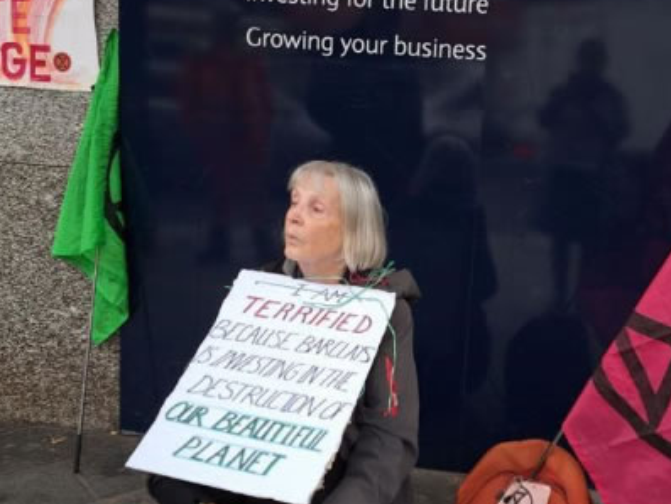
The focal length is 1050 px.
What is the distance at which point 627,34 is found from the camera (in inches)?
162

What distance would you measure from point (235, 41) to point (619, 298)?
1.97m

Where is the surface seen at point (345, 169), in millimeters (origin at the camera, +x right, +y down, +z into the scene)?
(29, -232, 2952)

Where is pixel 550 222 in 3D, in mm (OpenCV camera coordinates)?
(895, -123, 4338)

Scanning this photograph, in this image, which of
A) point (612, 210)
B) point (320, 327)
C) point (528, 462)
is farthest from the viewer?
point (612, 210)

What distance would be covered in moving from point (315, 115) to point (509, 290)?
1.12 m

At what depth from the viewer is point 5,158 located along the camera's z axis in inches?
192

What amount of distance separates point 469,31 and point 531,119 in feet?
1.45

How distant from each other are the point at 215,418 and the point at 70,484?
2.03m

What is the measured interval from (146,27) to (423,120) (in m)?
1.30

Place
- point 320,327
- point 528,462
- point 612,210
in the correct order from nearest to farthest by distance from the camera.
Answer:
point 320,327, point 528,462, point 612,210

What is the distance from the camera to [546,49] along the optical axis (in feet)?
13.8

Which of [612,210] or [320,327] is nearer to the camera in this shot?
[320,327]

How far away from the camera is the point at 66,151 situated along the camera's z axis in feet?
15.8

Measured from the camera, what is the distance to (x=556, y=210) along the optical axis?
4.32 meters

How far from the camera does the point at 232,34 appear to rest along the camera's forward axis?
4527 mm

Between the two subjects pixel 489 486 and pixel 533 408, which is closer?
pixel 489 486

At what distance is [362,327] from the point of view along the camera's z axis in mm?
2827

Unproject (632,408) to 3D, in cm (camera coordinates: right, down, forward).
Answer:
(93, 49, 326)

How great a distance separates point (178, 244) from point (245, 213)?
1.18 ft

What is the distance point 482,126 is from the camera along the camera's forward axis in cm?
432

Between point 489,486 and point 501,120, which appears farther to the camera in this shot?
point 501,120

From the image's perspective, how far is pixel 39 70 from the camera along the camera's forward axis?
481 centimetres
